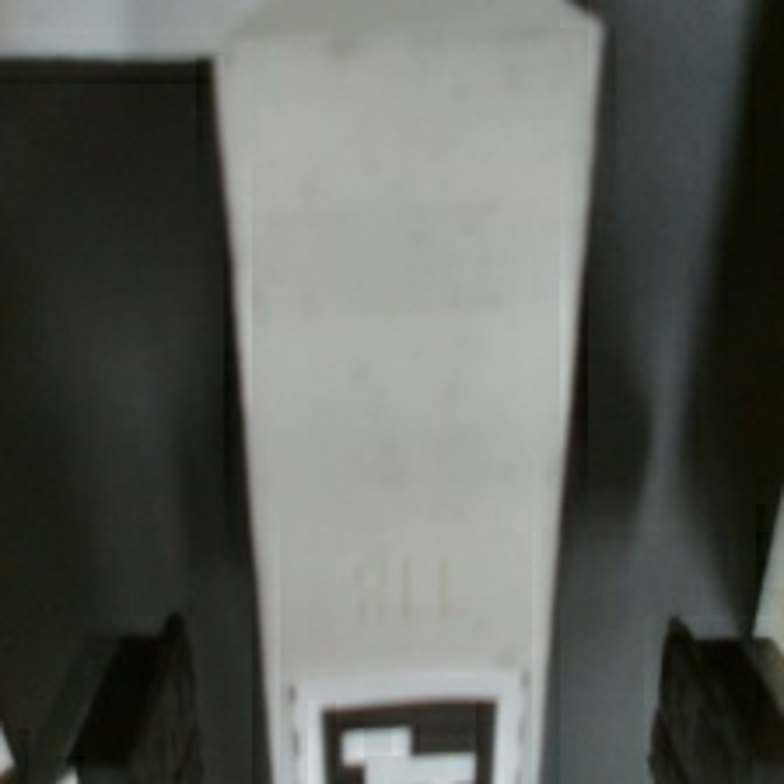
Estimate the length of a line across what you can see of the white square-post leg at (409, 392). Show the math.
Physical size ≈ 3.0 cm
Opposite edges: (246, 392), (568, 392)
Size in pixels = 568 − 246 = 322 px
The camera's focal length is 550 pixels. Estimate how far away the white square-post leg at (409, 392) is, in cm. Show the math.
Distance from the camera = focal length × physical size ÷ size in pixels = 550 × 3.0 ÷ 322 = 5.1 cm
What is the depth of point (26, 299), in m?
0.081
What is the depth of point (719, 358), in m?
0.087
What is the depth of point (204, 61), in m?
0.073
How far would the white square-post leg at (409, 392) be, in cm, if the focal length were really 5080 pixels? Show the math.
Distance from the camera = focal length × physical size ÷ size in pixels = 5080 × 3.0 ÷ 322 = 47.3 cm
